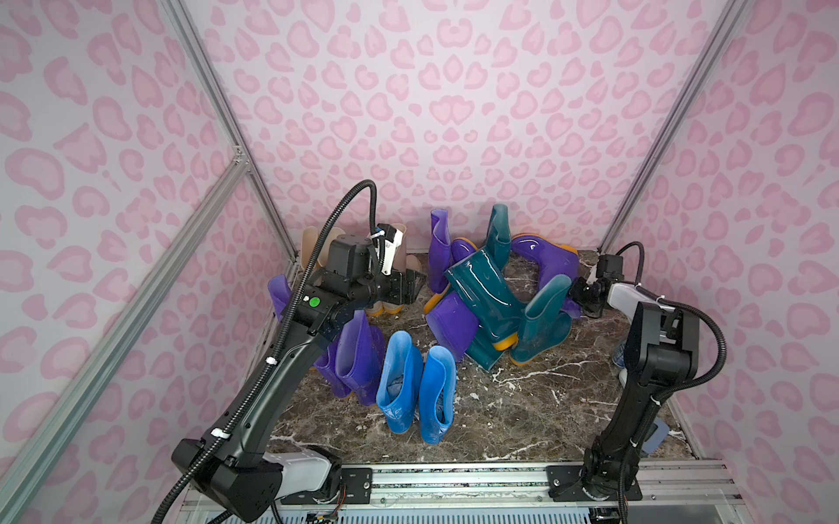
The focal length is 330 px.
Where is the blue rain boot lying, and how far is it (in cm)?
(440, 373), 65.8 cm
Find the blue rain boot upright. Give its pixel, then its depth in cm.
(400, 355), 76.8 cm
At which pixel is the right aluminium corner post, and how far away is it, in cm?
(712, 46), 74.7 cm
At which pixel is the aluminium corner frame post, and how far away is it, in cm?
(107, 356), 53.4 cm
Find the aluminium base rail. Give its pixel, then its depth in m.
(710, 483), 0.767 m
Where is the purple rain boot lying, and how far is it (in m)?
(444, 253), 0.907 m
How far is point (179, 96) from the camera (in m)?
0.737
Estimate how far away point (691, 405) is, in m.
0.872
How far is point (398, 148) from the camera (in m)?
0.976
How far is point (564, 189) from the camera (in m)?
1.077
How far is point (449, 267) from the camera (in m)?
0.933
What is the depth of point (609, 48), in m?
0.782
